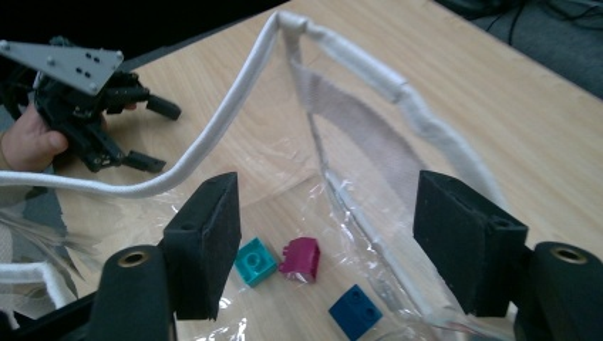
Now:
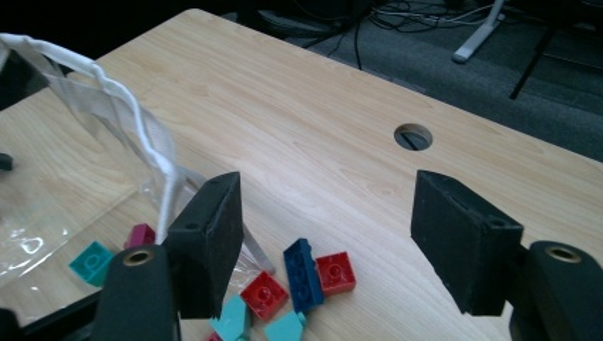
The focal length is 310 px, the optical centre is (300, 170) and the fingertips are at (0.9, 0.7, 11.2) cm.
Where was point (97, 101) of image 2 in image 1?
[336, 107]
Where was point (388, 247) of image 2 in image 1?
out of view
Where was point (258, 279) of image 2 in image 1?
out of view
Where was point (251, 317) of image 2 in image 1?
out of view
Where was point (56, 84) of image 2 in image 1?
[298, 77]
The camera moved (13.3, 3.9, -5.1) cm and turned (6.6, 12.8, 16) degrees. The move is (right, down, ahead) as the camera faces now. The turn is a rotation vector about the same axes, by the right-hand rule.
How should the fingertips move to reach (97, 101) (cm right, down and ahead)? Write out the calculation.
Same point in image 1: (336, 107)
Lens distortion: small
Corrected for the turn = (336, 107) rotated by (-6.6, -12.8, -16) degrees = (254, 145)
Disparity in x = 254 - 97 = 157 px
Pixels from centre = 254 - 300 = -46 px
Depth = (focal length · move right - pixels from centre · move ahead) / disparity = (310 · 13.3 - (-46) · (-5.1)) / 157 = (4123 - 234.6) / 157 = 3888.4 / 157 = 24.8 cm
Right of the camera ≈ -16.5 cm
Down from the camera ≈ -5.6 cm
From the fingertips = (right, down, depth) - fingertips = (-16.5, -5.6, 24.8) - (0.9, 0.7, 11.2) = (-17.4, -6.3, 13.6) cm
Between the fingers? no
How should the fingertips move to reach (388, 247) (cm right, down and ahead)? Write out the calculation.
Same point in image 1: out of view, so can't triangulate
Depth ≈ 31.7 cm
Right of the camera = (x - centre x) · depth / focal length = (388 - 300) · 31.7 / 310 = 9.0 cm
Down from the camera = (y - centre y) · depth / focal length = (247 - 170) · 31.7 / 310 = 7.9 cm
From the fingertips = (right, down, depth) - fingertips = (9.0, 7.9, 31.7) - (0.9, 0.7, 11.2) = (8.1, 7.2, 20.5) cm
Between the fingers? no
